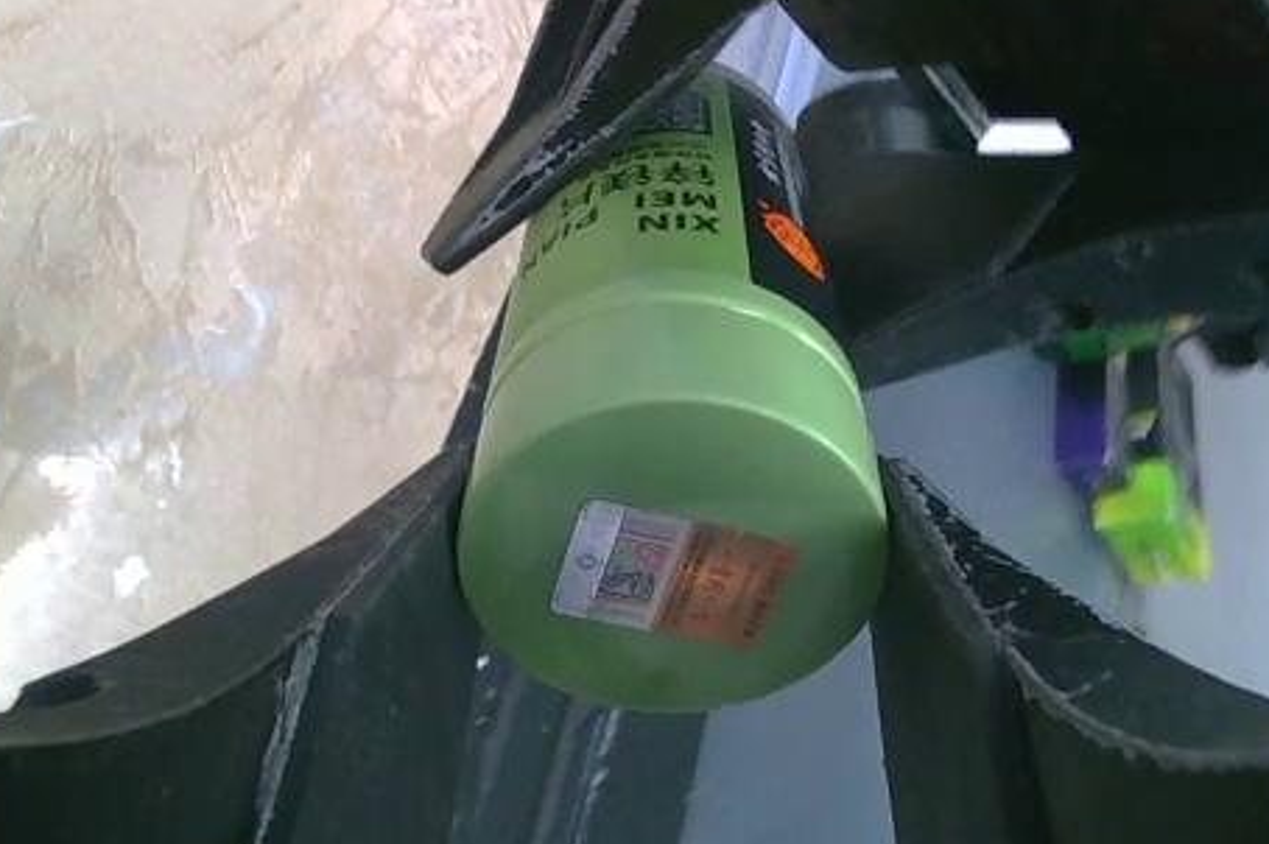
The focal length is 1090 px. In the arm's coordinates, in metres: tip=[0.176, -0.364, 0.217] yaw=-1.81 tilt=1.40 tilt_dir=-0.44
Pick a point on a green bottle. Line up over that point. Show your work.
Green bottle: at (675, 524)
Spot straight below the gripper: (68, 635)
Gap right in the image ≈ -0.019 m (measured in the arm's xy plane; from this camera angle, the point appears right of the landing spot)
Gap up in the image ≈ -0.014 m (measured in the arm's xy plane; from this camera angle, the point appears above the landing spot)
Image right, in the arm's axes = (cos(yaw), sin(yaw)) = (cos(-1.81), sin(-1.81)) = (-0.237, -0.972)
Image up, in the arm's axes = (-sin(yaw), cos(yaw)) = (0.972, -0.237)
Move = gap right × image right + gap up × image up = -0.019 × (-0.237, -0.972) + (-0.014) × (0.972, -0.237) = (-0.009, 0.022) m
New position = tip + move = (0.176, -0.364) + (-0.009, 0.022) = (0.167, -0.342) m
Distance to move = √((-0.009)² + 0.022²) = 0.024 m
Lined up before moving (within 0.02 m)? 0.024 ≥ 0.02, so no
